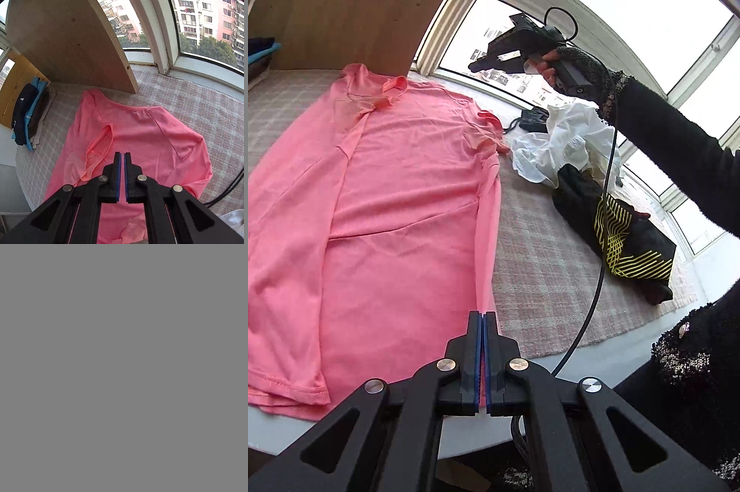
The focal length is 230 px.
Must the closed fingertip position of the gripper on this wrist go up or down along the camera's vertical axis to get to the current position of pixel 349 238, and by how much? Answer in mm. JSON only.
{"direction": "up", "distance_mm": 47}

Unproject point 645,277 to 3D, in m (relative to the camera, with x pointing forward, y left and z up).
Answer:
(0.348, -0.272, -0.053)

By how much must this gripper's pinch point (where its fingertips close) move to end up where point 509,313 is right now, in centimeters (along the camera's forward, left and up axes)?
(8.6, -2.1, -2.4)

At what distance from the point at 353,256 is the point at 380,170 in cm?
11.4

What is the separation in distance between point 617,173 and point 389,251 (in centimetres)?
53.0

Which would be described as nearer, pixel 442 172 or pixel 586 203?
pixel 442 172

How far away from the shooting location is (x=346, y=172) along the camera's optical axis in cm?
20.4

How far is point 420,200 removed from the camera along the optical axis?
23.3cm

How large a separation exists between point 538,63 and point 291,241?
0.36m

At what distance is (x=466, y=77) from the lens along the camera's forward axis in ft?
1.86

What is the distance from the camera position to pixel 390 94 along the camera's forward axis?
33.6cm

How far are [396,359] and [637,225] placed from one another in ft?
1.40

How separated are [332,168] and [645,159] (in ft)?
4.69

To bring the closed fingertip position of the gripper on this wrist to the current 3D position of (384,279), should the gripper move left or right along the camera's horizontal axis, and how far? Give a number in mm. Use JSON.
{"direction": "left", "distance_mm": 81}

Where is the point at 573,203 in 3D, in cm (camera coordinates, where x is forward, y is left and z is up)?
(35.9, -13.0, 7.0)

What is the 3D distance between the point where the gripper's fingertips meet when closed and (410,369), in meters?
0.07

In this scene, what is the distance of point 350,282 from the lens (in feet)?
0.50

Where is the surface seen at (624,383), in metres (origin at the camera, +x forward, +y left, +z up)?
(0.237, -0.179, -0.182)

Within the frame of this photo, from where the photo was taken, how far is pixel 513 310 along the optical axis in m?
0.22

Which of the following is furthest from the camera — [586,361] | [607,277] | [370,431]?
[607,277]

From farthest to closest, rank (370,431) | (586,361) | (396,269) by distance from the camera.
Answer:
(586,361) → (396,269) → (370,431)

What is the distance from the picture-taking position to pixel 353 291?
15.0 cm

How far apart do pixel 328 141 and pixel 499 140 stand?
0.30m

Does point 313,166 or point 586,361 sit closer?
point 313,166

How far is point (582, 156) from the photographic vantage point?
0.45 meters

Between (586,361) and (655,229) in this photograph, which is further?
(655,229)

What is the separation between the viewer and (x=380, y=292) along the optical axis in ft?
0.53
